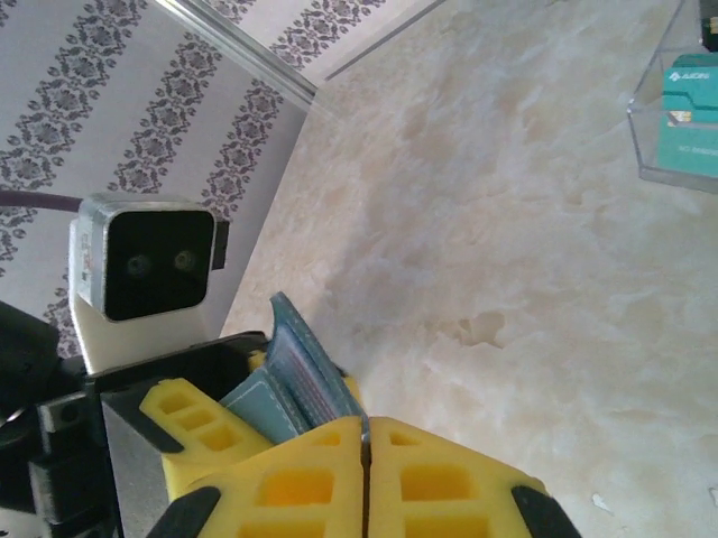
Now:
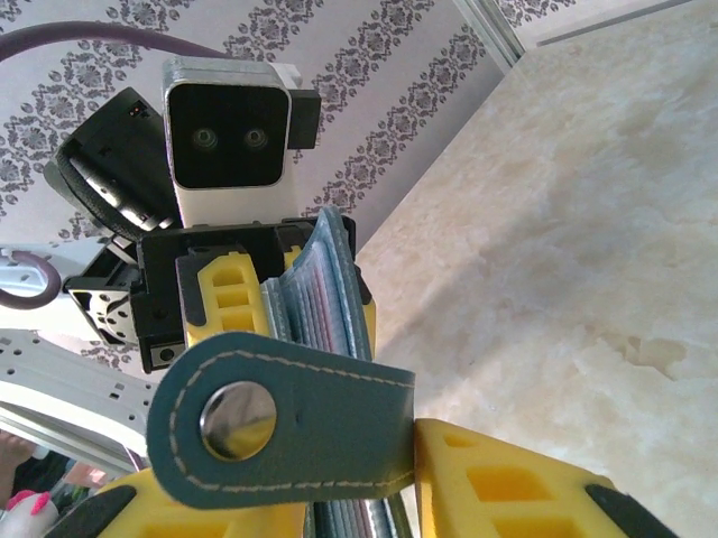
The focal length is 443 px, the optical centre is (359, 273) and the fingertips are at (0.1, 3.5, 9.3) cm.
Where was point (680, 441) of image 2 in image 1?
[522, 404]
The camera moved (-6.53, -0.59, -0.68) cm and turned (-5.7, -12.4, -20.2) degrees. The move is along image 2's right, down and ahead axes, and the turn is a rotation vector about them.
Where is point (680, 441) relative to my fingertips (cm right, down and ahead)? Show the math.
Match in image 1: (522, 404)
Lens distortion: small
With the camera's turn undone = (522, 404) rotated by (5.7, 12.4, 20.2) degrees = (578, 436)
Disparity in x = 578 − 680 = -102 px
Pixels from centre = 578 − 359 = 219 px
Depth = (focal length × move right − pixels from centre × move ahead) / disparity = (443 × (-6.53) − 219 × (-0.68)) / (-102) = (-2892.79 − (-148.92)) / (-102) = -2743.87 / (-102) = 26.9 cm
Right of the camera ≈ 19.8 cm
Down from the camera ≈ 10.3 cm
Offset = (right, down, depth) − fingertips = (19.8, 10.3, 26.9) − (0.1, 3.5, 9.3) = (19.7, 6.8, 17.6) cm
Between the fingers? no
